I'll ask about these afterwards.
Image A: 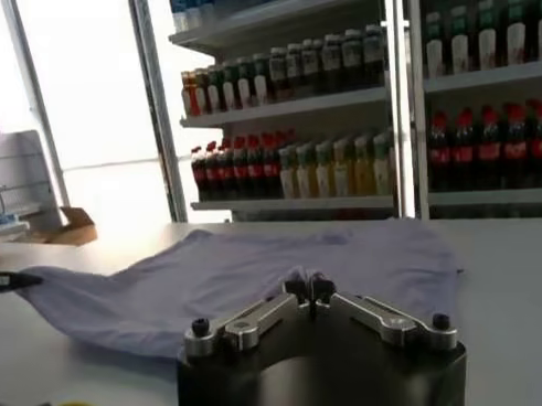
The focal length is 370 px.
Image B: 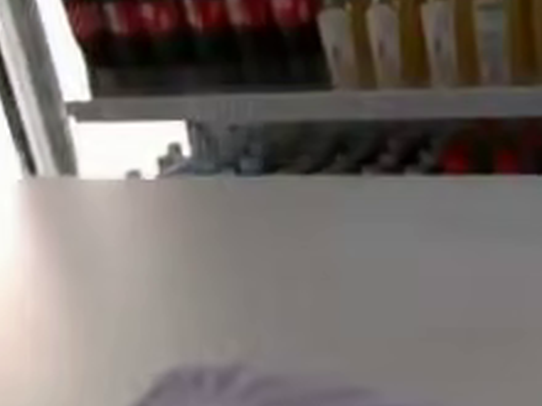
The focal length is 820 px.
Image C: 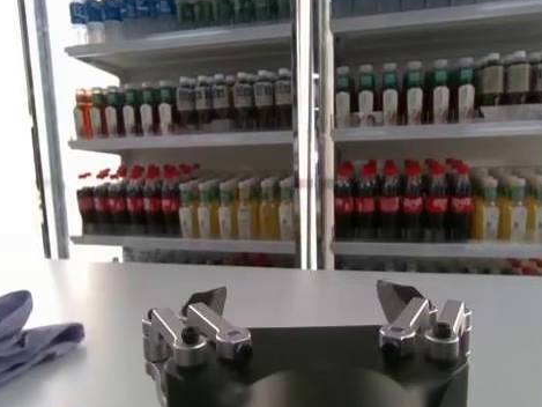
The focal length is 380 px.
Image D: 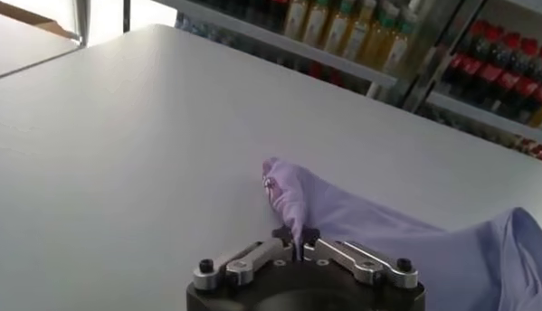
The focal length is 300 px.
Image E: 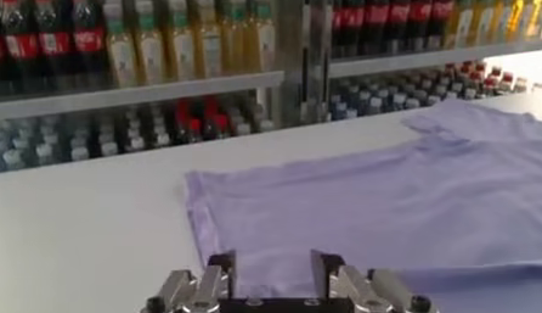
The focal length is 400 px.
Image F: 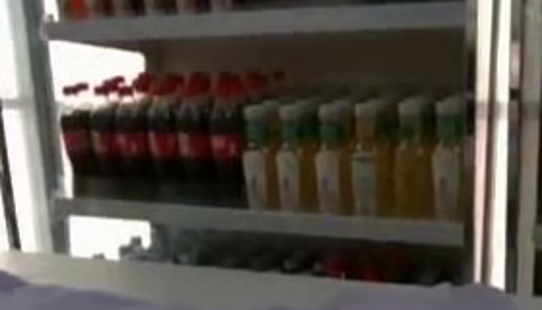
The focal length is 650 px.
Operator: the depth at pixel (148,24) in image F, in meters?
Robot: Approximately 1.30 m.
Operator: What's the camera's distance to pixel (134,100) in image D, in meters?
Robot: Maybe 0.33 m.
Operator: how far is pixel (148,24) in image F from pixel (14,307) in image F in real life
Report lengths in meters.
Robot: Just about 0.80 m.
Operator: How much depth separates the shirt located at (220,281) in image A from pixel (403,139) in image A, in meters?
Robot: Approximately 0.47 m.
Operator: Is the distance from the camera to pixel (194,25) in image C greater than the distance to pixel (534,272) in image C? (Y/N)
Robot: Y
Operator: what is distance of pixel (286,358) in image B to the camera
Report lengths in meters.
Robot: 0.43 m or so.
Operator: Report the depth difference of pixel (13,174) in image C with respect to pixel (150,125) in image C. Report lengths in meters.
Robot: Around 0.95 m deeper.
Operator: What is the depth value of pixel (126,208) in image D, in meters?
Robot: Approximately 0.22 m.
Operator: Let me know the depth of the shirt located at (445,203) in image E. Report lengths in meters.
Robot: 0.41 m or so.
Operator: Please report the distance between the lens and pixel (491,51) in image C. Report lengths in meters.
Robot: Somewhere near 1.33 m.
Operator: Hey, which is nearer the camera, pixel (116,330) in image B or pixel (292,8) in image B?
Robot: The nearer one is pixel (116,330) in image B.
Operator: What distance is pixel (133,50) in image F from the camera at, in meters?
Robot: About 1.73 m from the camera.
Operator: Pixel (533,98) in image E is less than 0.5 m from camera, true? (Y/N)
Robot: N
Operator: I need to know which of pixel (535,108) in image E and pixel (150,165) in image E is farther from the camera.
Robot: I think pixel (535,108) in image E.
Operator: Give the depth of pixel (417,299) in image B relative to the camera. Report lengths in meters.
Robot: Estimated at 0.47 m.
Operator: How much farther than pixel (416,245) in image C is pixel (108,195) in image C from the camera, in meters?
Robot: About 0.32 m.
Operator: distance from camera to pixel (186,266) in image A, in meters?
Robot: 0.67 m.
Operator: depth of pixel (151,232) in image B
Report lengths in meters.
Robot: It's about 0.66 m away.
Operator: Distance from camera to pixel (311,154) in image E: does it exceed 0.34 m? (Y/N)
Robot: Y
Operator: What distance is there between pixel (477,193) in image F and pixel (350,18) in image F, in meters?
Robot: Approximately 0.36 m.
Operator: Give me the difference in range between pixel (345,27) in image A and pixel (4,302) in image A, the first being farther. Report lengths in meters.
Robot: Approximately 0.82 m.
